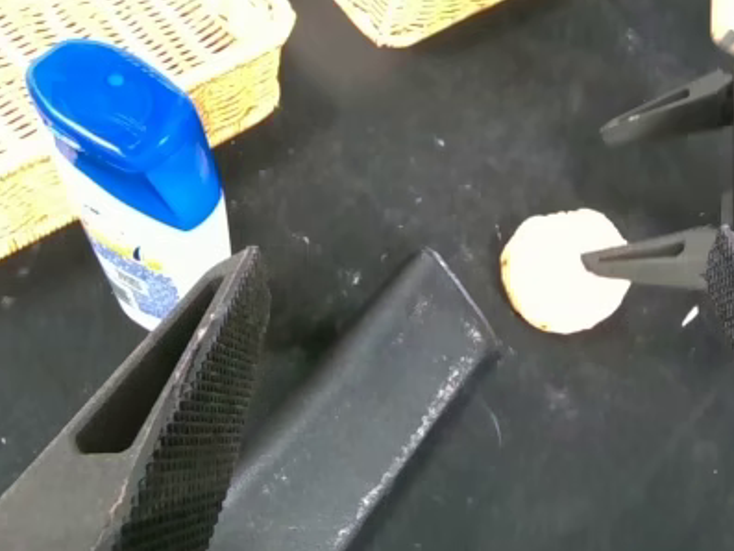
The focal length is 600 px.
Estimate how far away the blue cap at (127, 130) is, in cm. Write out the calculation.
True span ~ 3.5 cm
Edges: (91, 177), (166, 80)
Span in pixels = sqrt((166 - 91)**2 + (177 - 80)**2) = 123 px
Depth = focal length * true span / span in pixels = 600 * 3.5 / 123 = 17.1 cm
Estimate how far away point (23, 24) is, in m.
0.33
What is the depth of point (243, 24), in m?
0.35
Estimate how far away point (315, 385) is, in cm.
27.9
